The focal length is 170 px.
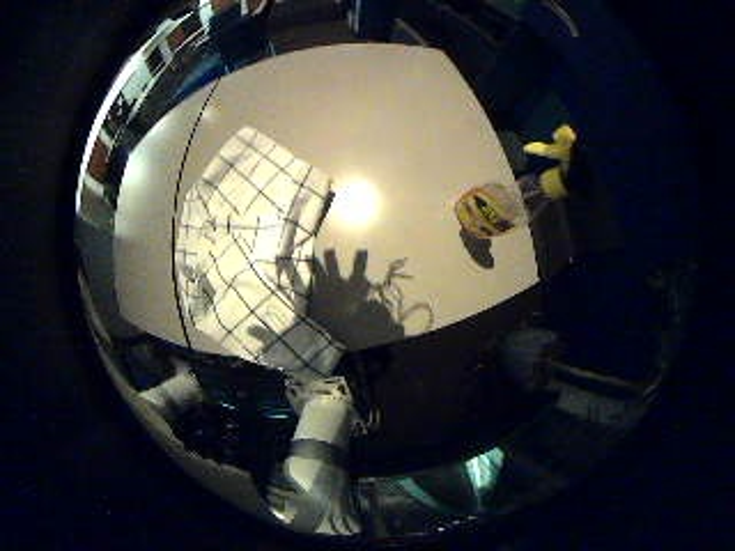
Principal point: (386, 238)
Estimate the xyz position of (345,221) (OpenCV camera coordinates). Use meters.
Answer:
(-0.079, -0.015, 0.290)

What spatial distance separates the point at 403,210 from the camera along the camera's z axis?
1.014 ft

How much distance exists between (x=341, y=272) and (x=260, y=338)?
6.68 inches

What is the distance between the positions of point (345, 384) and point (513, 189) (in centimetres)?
44.1

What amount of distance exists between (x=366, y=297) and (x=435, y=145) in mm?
328

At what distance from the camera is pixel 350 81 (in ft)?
1.18

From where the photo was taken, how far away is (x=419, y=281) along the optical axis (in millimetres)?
289

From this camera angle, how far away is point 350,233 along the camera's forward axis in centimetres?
28.8

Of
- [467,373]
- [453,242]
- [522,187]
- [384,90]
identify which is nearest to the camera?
[522,187]

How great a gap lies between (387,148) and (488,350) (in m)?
1.90

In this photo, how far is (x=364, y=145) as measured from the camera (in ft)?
1.06

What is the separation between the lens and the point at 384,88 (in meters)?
0.37

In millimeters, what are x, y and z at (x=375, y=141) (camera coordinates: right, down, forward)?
(-34, -180, 329)

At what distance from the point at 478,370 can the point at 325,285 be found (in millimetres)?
1879

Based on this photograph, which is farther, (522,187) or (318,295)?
(318,295)

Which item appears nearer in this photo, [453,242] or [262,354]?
[262,354]

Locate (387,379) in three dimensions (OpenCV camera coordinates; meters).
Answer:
(-0.046, 1.248, 1.170)

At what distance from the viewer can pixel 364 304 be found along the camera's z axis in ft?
0.88

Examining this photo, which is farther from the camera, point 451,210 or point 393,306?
point 451,210

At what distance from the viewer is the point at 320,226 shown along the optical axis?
279 mm

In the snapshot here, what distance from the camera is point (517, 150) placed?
96.1cm

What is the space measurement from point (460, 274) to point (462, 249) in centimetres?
4.7

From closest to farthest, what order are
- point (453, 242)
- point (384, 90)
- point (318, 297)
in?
1. point (318, 297)
2. point (453, 242)
3. point (384, 90)
